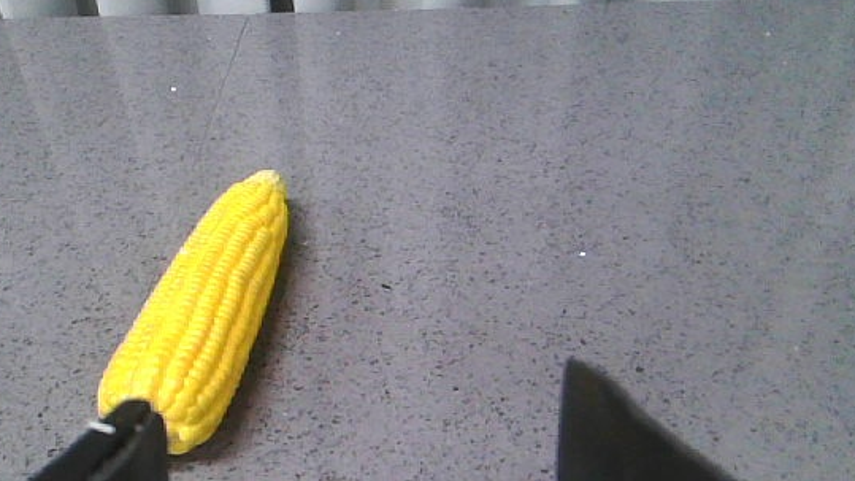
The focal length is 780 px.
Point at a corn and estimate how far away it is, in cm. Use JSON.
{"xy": [178, 361], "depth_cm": 30.3}
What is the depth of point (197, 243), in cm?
36.0
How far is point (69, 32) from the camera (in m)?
0.667
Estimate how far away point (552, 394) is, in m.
0.339
